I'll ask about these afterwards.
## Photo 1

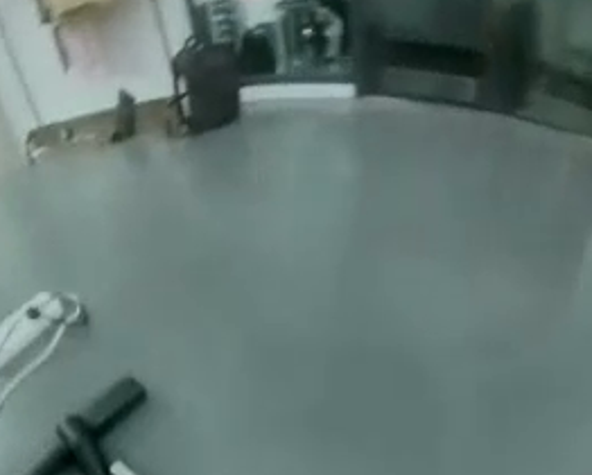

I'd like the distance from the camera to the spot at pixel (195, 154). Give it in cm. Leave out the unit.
150.5
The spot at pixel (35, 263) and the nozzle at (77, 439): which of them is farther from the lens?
spot at pixel (35, 263)
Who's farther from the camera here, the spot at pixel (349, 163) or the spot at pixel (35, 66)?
spot at pixel (35, 66)
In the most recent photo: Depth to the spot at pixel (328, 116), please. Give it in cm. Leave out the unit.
188.0
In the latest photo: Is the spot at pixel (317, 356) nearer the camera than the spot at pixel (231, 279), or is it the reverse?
spot at pixel (317, 356)
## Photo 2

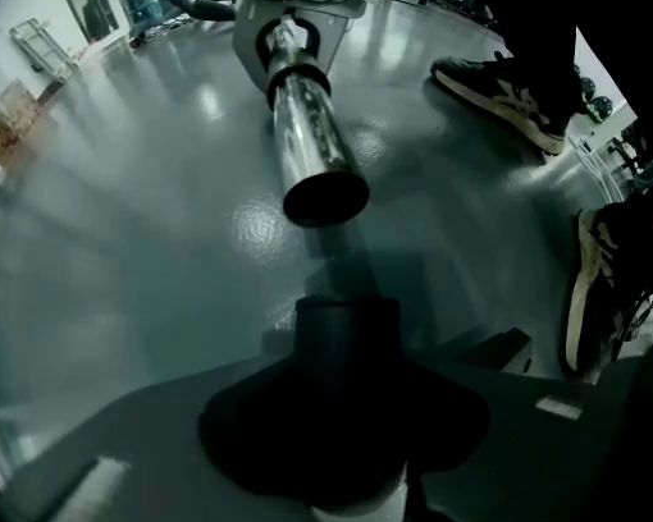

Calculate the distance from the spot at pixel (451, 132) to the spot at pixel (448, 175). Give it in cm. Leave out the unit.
9.5
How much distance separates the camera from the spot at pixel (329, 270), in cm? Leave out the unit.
14.5
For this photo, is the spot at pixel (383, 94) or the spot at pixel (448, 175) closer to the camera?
spot at pixel (448, 175)
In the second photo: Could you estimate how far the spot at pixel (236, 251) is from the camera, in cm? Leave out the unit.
14.6
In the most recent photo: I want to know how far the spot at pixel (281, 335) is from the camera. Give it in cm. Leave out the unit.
12.9
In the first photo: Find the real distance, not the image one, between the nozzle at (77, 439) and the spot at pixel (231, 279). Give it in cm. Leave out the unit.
47.5
